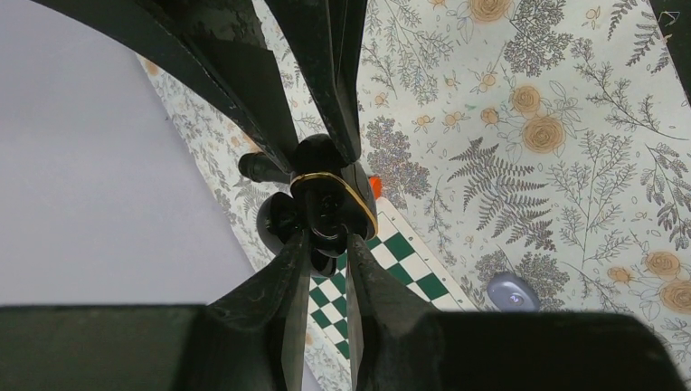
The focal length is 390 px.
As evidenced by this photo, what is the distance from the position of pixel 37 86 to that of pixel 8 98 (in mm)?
46

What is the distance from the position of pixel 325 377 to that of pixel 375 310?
2.683 feet

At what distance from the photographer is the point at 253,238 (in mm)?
756

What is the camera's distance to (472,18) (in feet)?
1.329

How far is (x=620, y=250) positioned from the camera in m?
0.417

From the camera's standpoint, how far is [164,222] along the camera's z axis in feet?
2.280

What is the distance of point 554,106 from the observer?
397mm

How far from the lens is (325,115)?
0.136m

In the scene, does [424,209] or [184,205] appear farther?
[184,205]

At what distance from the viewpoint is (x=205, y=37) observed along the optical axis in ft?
0.384

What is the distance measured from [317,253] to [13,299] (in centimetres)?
58.1

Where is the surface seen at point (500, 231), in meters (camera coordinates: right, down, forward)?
(0.189, 0.044, 0.479)

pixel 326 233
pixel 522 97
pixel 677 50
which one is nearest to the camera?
pixel 326 233

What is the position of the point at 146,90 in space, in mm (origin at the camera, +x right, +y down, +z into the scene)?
(-388, -206, 742)

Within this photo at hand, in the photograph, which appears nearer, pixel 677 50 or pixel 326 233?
pixel 326 233

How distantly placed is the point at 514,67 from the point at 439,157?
0.132 metres

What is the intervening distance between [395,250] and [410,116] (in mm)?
201

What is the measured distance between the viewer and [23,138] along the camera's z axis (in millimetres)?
573

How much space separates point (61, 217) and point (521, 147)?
0.654 m

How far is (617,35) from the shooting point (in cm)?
35.0

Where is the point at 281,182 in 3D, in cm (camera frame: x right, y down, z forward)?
(-10.0, -2.0, 60.7)

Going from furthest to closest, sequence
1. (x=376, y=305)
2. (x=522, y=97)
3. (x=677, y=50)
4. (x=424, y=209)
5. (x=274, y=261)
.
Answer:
(x=424, y=209)
(x=522, y=97)
(x=677, y=50)
(x=274, y=261)
(x=376, y=305)

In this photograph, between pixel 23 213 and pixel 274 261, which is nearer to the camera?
pixel 274 261
